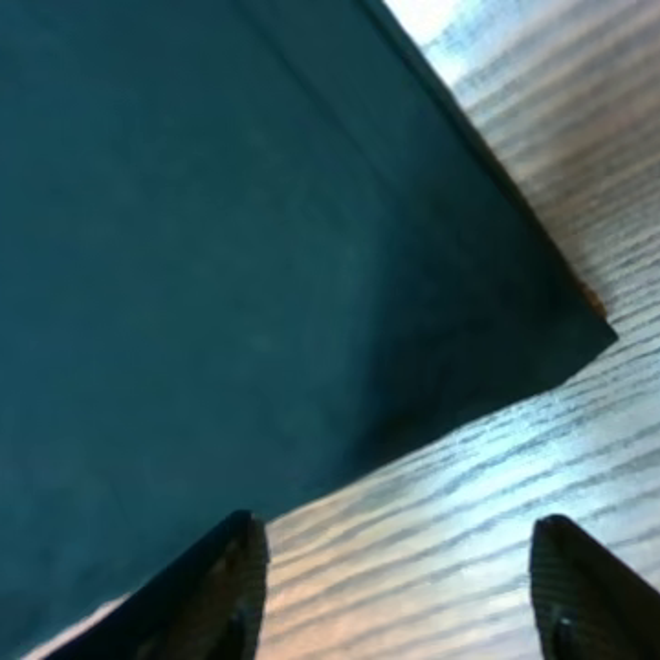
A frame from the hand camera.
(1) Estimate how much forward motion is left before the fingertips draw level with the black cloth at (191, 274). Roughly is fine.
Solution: 6 centimetres.
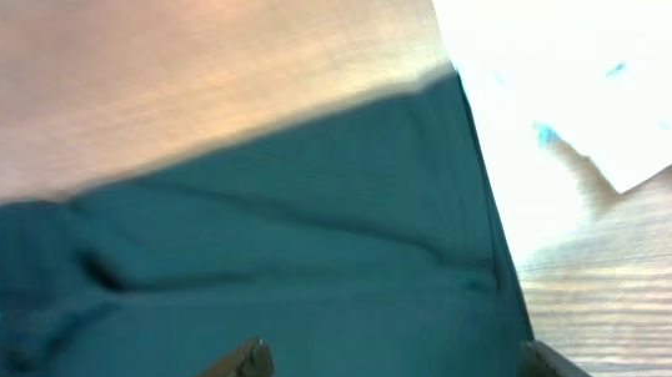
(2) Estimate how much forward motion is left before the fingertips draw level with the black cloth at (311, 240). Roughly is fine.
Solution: 26 centimetres.
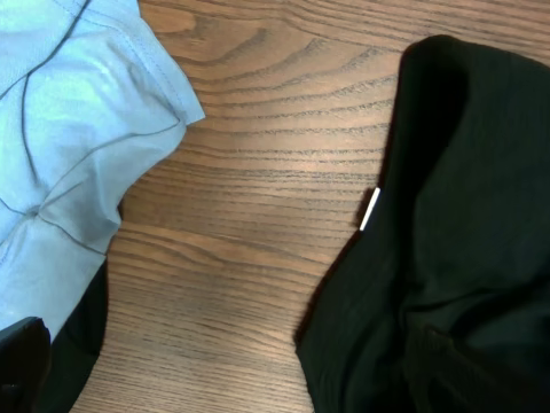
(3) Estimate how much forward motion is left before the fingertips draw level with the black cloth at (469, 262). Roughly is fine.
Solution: 10 centimetres.
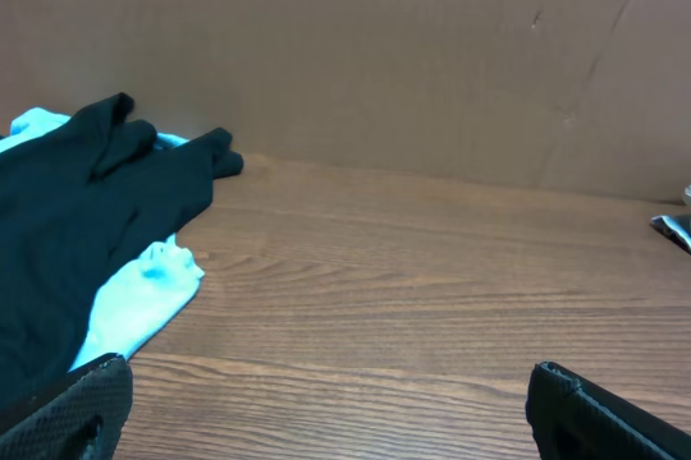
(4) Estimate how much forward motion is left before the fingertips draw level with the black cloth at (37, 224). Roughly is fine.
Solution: 24 centimetres.
